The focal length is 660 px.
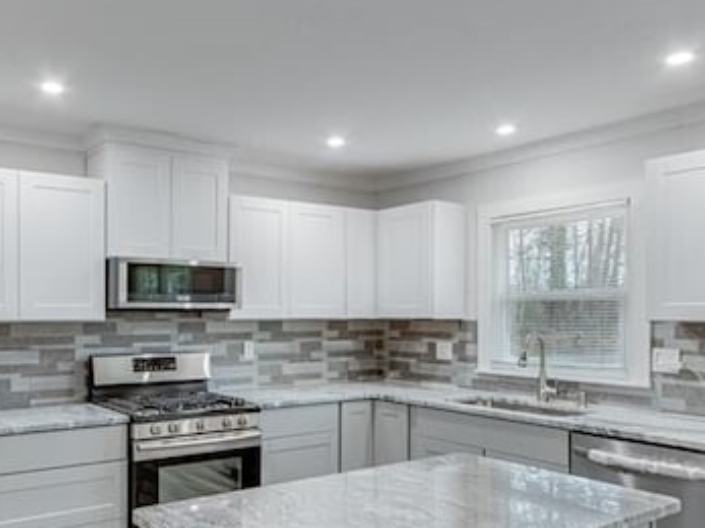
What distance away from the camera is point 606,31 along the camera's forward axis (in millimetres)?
2691

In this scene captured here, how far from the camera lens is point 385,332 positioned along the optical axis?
5.37m

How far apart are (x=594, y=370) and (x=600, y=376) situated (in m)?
0.06

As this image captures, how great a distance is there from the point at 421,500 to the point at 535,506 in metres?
0.30

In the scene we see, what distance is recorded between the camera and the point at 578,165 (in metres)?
4.23

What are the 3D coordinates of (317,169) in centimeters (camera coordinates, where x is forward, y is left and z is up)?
(491, 27, 68)

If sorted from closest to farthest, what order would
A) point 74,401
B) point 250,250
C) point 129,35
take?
point 129,35
point 74,401
point 250,250

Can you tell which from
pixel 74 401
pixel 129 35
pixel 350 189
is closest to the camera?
pixel 129 35

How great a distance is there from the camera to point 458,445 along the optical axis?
12.7ft

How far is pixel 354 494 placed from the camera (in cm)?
194

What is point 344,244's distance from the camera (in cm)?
476

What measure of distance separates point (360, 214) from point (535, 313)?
4.43ft

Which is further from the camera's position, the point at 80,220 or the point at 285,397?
the point at 285,397

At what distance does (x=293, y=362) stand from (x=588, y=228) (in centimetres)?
206

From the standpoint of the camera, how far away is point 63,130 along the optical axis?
11.7 ft

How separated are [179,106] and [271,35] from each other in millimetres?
928

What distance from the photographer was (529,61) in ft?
9.71

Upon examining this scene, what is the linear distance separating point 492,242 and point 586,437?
167cm

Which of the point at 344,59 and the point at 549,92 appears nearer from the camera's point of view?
the point at 344,59

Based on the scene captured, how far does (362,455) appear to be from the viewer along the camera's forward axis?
169 inches

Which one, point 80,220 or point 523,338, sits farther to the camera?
point 523,338

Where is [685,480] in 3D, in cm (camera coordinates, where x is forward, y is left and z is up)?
(298, -136, -91)

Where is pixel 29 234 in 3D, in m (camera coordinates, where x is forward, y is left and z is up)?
(3.21, 1.66, 0.16)
